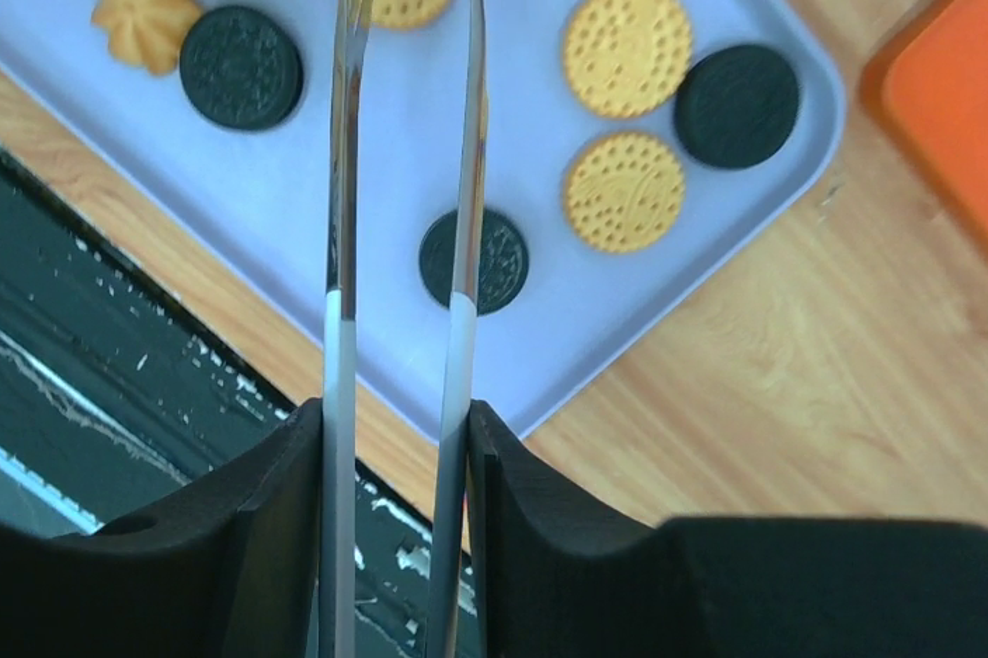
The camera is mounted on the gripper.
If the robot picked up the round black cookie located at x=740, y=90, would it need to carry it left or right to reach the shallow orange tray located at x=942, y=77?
right

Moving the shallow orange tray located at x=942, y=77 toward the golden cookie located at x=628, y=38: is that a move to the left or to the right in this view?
left

